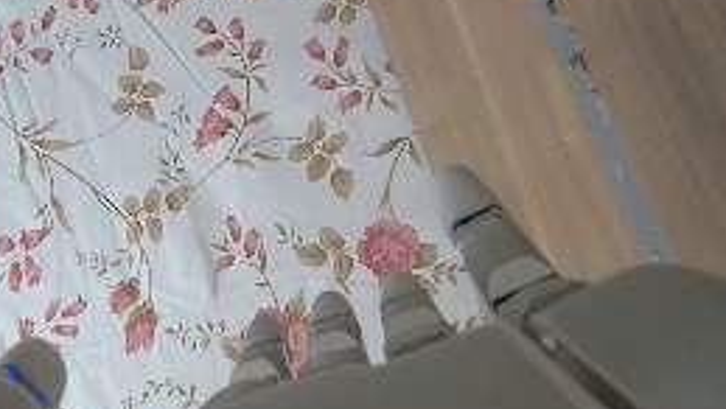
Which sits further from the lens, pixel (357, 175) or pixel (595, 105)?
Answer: pixel (357, 175)
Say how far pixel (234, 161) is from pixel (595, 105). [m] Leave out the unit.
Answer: 0.319
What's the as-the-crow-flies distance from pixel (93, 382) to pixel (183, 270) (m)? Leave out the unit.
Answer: 0.117
